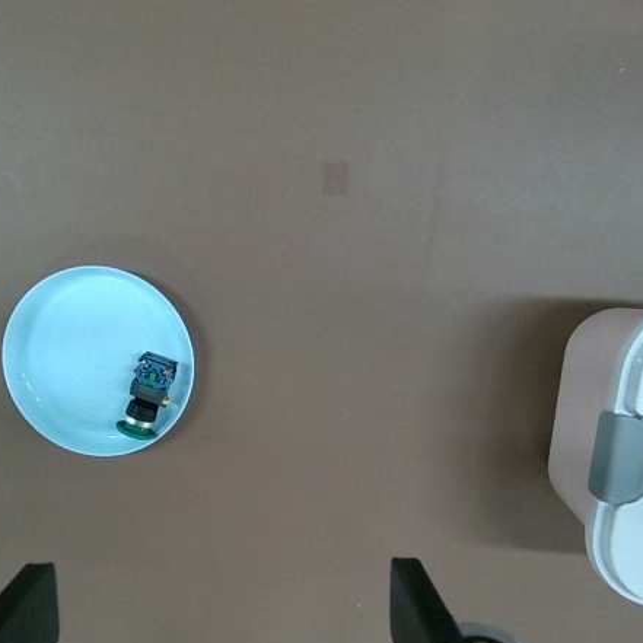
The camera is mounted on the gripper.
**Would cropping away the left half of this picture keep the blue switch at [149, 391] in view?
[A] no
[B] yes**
A

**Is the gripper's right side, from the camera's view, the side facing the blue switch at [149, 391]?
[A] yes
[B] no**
B

